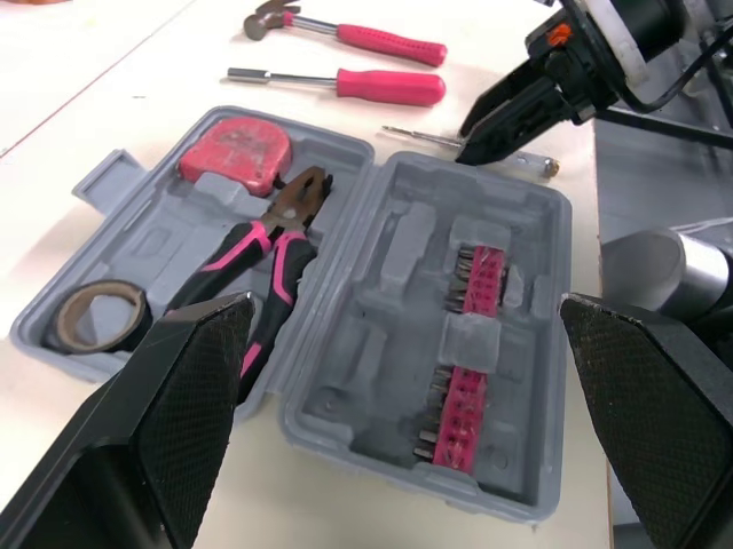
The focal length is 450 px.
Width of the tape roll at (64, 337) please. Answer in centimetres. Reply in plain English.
A grasp on the tape roll at (64, 337) requires a jaw opening of about 4.6 cm.
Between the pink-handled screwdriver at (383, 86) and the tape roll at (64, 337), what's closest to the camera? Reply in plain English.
Of the pink-handled screwdriver at (383, 86) and the tape roll at (64, 337), the shallower in depth is the tape roll.
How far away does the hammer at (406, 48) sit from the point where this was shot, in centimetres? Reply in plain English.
Looking through the camera, the hammer at (406, 48) is about 39.9 cm away.
